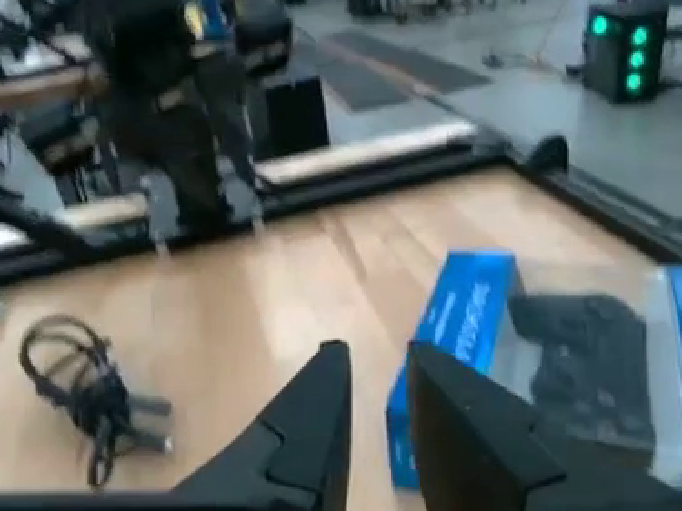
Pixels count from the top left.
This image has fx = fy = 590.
* **the surface at [384, 360] range from camera:** 0.45 metres.
* **the surface at [617, 206] range from camera:** 0.59 metres.
* **the surface at [310, 93] range from camera:** 2.69 metres.
* **the surface at [208, 108] range from camera:** 0.39 metres.
